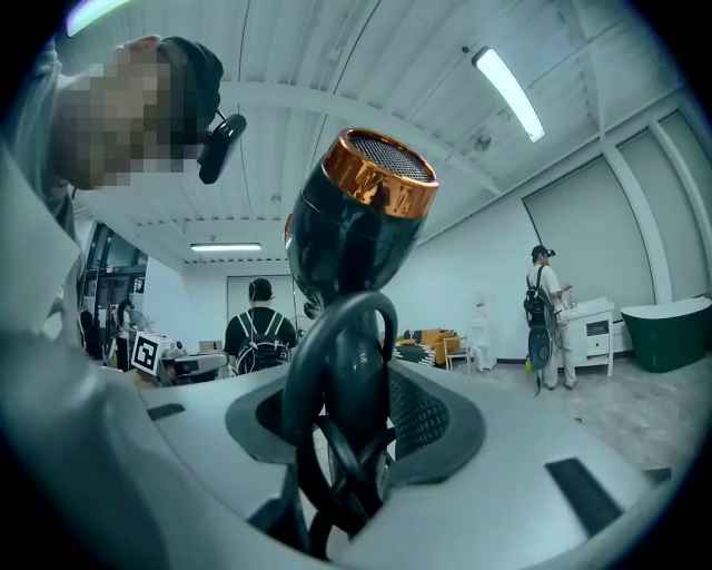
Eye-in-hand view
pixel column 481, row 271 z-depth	257 cm
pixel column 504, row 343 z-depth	215 cm
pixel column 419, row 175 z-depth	8 cm
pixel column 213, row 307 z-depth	329 cm
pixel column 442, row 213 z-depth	286 cm
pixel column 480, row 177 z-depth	169 cm
